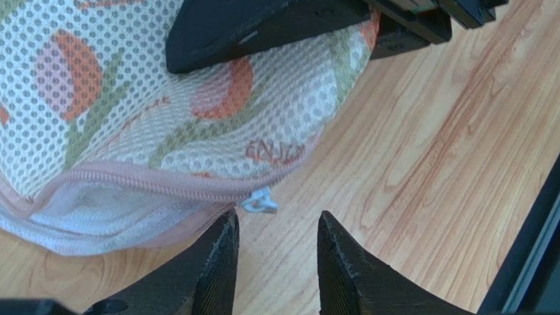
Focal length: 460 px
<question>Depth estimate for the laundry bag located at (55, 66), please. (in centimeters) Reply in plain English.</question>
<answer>The laundry bag located at (55, 66) has a depth from the camera of 15.5 cm.</answer>
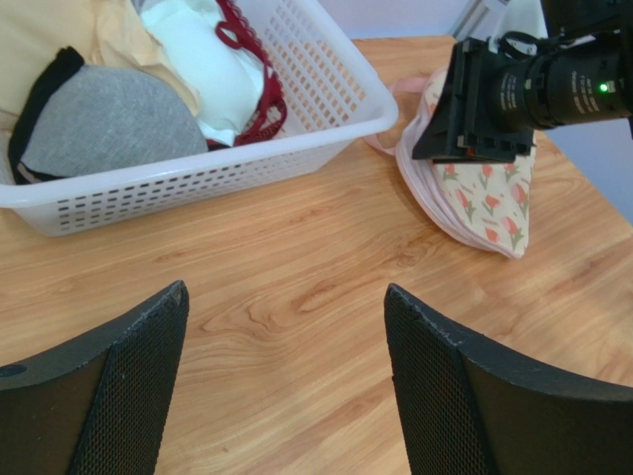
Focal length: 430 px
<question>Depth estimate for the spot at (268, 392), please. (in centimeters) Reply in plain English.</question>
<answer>The spot at (268, 392) has a depth from the camera of 32.0 cm.</answer>
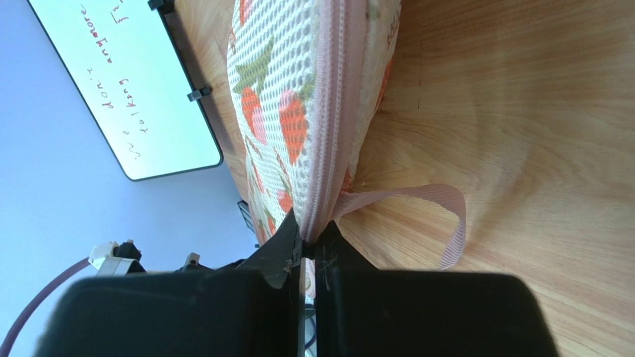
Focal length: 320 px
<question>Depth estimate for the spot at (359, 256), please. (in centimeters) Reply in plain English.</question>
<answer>The spot at (359, 256) has a depth from the camera of 8.6 cm.</answer>
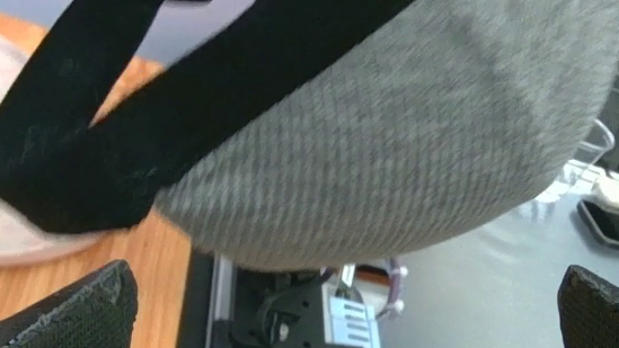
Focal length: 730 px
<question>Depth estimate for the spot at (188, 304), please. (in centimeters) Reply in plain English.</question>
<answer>The spot at (188, 304) has a depth from the camera of 53.0 cm.</answer>
